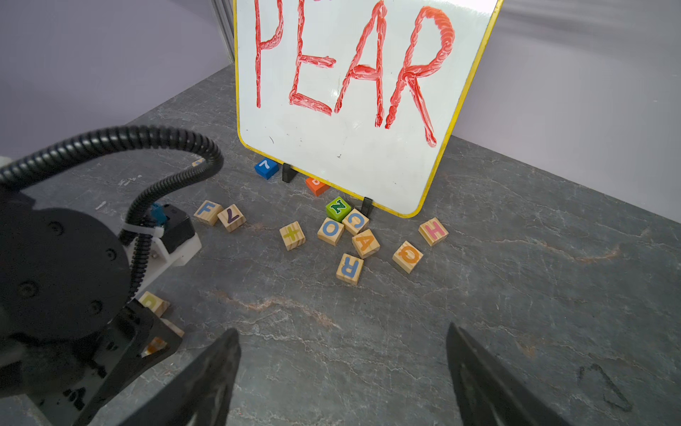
[request] Find the left/right offset of the block at (366, 242) relative to the tips of the gripper. [mm] Answer in a sentence.
[reply] I need to move sideways to line up with the block at (366, 242), and the move is 33 millimetres to the right.
[request] Along the approach axis only, how far from the fingertips to the block at (366, 242)? [mm] Answer in a sentence.
[reply] The block at (366, 242) lies ahead of the gripper tips, along the gripper axis, by 223 millimetres.
